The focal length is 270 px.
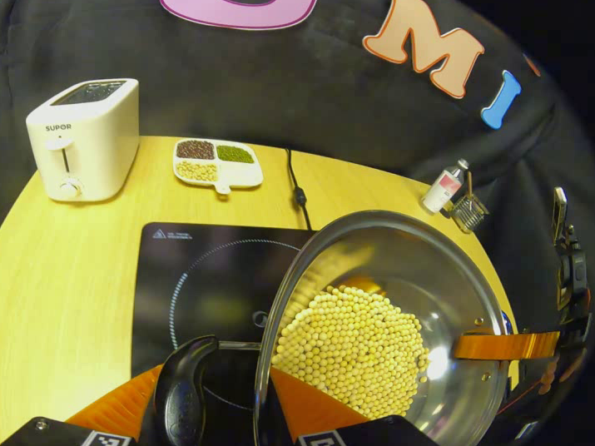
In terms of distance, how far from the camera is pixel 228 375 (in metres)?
0.15

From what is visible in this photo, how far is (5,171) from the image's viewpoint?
278 millimetres

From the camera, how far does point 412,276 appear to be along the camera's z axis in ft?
0.79

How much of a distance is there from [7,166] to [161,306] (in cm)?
50.6

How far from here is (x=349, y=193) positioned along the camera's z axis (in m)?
0.57

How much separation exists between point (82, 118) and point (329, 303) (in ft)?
1.09

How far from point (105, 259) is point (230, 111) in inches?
15.89

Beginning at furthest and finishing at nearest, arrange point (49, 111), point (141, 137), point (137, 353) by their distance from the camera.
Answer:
1. point (141, 137)
2. point (49, 111)
3. point (137, 353)

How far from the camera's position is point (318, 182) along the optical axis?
1.798 ft

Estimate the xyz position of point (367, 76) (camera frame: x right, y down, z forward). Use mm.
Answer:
(178, -351, 480)

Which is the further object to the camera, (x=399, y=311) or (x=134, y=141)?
(x=134, y=141)

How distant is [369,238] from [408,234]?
0.131 ft

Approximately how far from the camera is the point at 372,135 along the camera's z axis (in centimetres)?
62.5

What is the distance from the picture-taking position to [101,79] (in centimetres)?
32.7

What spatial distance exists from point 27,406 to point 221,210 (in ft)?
1.25

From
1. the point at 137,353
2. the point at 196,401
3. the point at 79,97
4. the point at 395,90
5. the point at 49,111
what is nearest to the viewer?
the point at 196,401

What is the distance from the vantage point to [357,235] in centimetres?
19.2

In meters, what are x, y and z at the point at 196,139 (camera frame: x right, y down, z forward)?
(-0.194, -0.202, 0.497)

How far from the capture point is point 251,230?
0.990 feet

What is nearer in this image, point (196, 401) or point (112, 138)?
point (196, 401)

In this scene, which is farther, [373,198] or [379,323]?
[373,198]

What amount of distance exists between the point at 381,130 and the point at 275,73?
305 millimetres

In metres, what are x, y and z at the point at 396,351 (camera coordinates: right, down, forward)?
(0.100, 0.124, 0.206)
